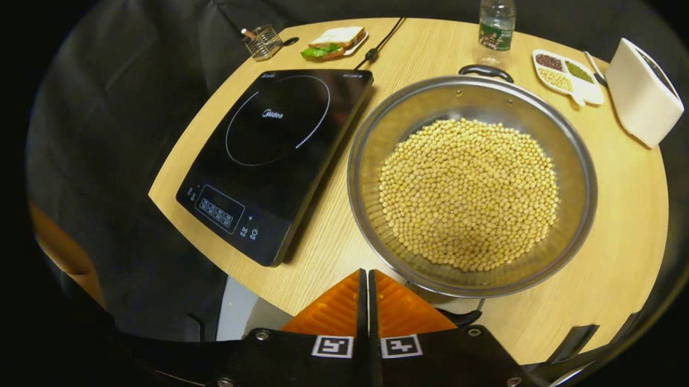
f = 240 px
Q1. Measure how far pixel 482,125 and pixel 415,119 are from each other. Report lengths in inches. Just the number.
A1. 3.7

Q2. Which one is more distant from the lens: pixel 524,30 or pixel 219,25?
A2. pixel 219,25

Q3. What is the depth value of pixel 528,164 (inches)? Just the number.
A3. 8.6

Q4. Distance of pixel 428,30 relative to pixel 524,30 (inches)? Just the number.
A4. 11.9

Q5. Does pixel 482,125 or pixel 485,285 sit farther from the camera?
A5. pixel 482,125

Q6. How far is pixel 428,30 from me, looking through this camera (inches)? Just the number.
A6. 16.0

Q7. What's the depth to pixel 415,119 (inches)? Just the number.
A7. 10.8

